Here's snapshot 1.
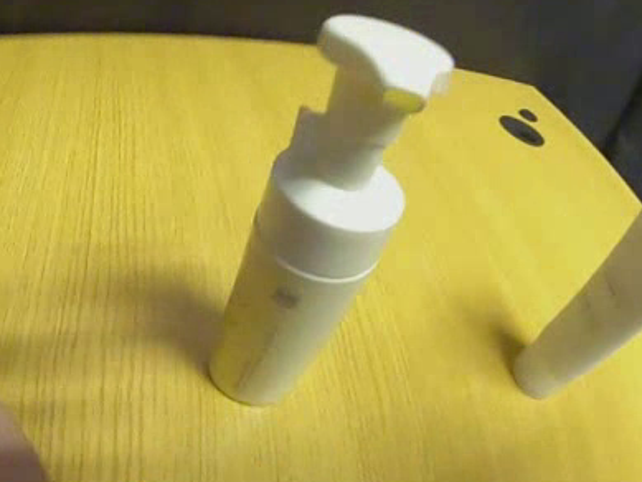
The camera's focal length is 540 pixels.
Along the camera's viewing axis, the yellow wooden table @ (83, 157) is 34cm out.
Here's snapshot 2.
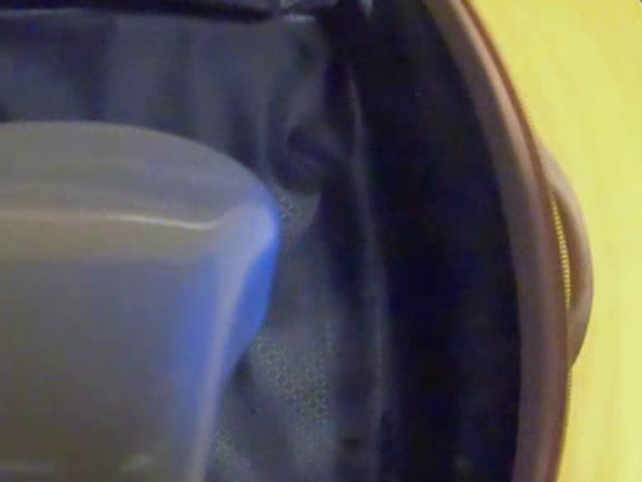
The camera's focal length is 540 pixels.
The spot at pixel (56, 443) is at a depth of 6cm.
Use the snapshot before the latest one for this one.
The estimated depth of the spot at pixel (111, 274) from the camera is 28cm.
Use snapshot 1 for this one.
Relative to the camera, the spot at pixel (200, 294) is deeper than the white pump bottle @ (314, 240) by 12cm.
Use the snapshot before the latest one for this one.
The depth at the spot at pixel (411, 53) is 13cm.
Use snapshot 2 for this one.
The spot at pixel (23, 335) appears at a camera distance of 6cm.
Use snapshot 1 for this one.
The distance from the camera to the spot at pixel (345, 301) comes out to 19cm.
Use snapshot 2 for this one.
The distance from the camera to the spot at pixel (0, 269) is 6cm.
